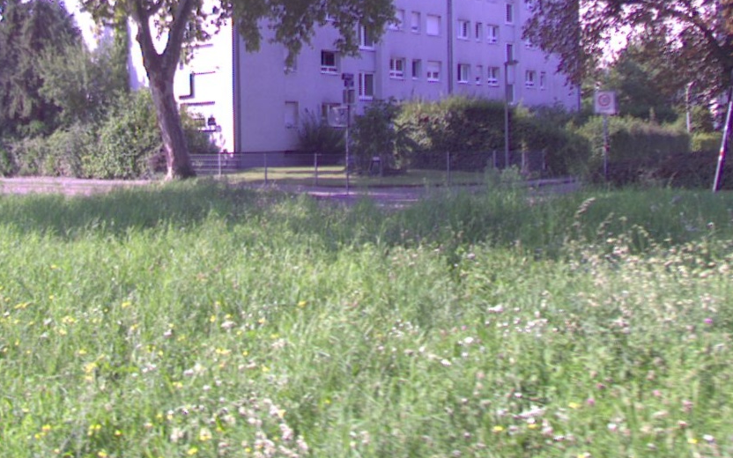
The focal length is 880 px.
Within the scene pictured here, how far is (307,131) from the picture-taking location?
4527 cm

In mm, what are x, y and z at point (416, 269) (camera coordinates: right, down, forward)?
(344, 279, 6490)

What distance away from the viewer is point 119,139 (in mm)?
37934

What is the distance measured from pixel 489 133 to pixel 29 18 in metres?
23.5

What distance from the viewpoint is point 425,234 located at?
7903 mm

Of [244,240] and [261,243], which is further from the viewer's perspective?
[244,240]

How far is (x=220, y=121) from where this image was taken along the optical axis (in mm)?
41258

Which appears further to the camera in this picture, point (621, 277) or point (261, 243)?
point (261, 243)

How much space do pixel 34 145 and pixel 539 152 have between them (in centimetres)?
2436

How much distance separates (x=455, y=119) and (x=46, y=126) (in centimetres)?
2040

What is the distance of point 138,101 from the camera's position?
3727cm

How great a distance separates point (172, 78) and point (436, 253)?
23980 mm

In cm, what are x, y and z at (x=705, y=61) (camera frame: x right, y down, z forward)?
(937, -458, 2547)

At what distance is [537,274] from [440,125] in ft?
112

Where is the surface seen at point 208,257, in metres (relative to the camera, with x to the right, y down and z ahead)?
(-1.27, 0.22, 6.98)

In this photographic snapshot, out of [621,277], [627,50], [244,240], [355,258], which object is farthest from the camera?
[627,50]

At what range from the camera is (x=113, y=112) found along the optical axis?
3862cm

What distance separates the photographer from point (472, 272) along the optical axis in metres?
6.99

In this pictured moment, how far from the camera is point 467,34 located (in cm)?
5752

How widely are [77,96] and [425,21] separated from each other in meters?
22.9

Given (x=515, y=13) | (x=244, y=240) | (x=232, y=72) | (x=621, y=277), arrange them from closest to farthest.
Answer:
(x=621, y=277), (x=244, y=240), (x=232, y=72), (x=515, y=13)

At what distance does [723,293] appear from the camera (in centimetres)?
531

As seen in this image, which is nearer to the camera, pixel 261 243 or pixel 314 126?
pixel 261 243
